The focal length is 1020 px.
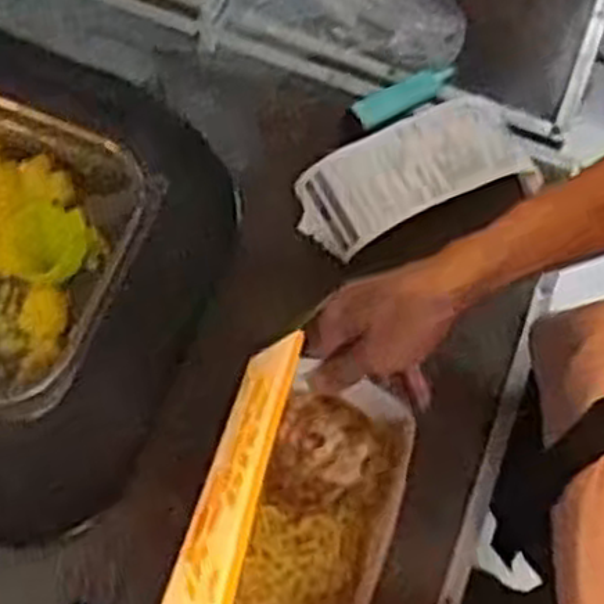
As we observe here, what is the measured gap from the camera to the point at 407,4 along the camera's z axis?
80.5 cm

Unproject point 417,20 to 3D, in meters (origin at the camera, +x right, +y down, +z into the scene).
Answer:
(0.094, -0.228, 0.811)

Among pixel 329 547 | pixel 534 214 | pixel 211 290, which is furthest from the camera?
pixel 211 290

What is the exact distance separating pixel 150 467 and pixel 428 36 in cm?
40.3

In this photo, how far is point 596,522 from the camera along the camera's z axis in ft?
1.894

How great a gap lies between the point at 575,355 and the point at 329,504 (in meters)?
0.186

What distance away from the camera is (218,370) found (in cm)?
74.8

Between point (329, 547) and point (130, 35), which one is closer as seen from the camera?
point (329, 547)

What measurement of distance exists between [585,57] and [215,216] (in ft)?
1.157

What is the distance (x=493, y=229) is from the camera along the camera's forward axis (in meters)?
0.604

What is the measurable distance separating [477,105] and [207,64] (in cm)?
22.5

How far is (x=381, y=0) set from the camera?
783 mm

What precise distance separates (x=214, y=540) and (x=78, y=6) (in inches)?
19.11

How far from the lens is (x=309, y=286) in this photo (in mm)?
775

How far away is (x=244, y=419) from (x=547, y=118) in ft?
1.350

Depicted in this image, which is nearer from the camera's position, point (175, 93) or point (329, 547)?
point (329, 547)

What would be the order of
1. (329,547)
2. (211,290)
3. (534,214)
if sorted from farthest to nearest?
(211,290) > (329,547) > (534,214)

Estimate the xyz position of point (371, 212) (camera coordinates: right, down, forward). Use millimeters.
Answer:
(52, -67, 762)

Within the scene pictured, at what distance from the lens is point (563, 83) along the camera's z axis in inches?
33.88

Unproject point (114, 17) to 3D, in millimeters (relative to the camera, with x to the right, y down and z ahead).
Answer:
(-160, -242, 843)

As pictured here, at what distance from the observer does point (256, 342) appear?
0.759 m

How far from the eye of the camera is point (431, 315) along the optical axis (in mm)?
629
